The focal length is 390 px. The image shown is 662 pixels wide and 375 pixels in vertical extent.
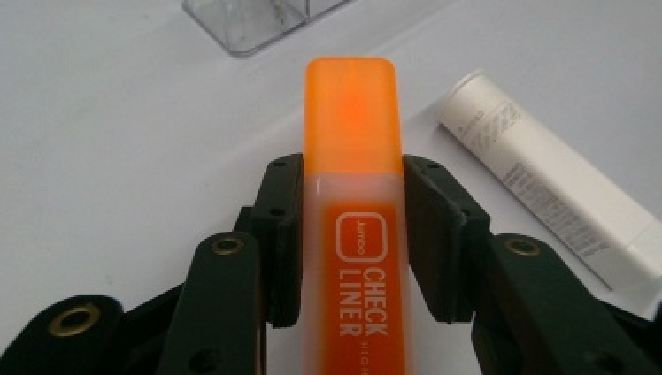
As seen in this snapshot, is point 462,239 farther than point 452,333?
No

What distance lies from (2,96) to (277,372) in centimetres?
17.8

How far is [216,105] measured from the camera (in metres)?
0.17

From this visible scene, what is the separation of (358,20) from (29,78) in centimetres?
16.6

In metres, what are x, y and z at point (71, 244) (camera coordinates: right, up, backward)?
(-0.097, -0.022, -0.142)

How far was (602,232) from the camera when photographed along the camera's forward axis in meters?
0.12

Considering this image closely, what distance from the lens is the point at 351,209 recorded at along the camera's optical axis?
93 millimetres

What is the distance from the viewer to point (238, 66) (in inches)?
7.32

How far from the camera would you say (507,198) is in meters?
0.15

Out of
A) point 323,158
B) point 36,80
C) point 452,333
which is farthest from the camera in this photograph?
point 36,80

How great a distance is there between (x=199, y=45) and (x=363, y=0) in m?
0.09

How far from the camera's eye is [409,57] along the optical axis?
0.19m

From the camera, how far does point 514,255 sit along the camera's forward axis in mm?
70

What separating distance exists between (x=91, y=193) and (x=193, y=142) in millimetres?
45

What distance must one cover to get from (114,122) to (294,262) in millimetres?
134

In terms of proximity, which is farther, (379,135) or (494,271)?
(379,135)

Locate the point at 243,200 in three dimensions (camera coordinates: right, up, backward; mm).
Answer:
(-34, -5, -151)

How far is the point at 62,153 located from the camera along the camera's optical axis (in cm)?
16.1

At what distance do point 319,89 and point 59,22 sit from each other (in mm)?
181

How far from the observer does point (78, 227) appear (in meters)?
0.14

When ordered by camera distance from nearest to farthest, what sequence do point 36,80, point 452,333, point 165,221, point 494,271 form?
1. point 494,271
2. point 452,333
3. point 165,221
4. point 36,80

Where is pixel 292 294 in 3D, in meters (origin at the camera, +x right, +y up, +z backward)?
(-0.008, -0.023, -0.081)

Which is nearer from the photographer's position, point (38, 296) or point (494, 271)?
point (494, 271)
